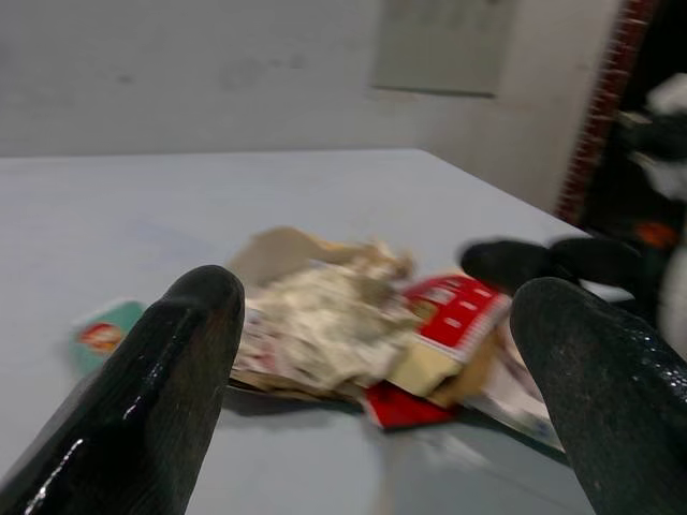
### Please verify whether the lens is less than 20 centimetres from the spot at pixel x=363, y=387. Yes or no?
No

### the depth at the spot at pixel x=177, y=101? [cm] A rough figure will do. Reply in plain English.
From where the picture was taken, the spot at pixel x=177, y=101 is about 83 centimetres away.

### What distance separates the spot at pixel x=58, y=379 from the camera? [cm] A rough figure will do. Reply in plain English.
The depth of the spot at pixel x=58, y=379 is 26 centimetres.

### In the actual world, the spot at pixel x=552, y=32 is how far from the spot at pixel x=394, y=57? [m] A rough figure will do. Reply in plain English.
The straight-line distance between the spot at pixel x=552, y=32 and the spot at pixel x=394, y=57 is 0.35 metres.

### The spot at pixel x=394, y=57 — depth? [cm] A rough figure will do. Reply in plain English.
Seen from the camera, the spot at pixel x=394, y=57 lies at a depth of 84 centimetres.

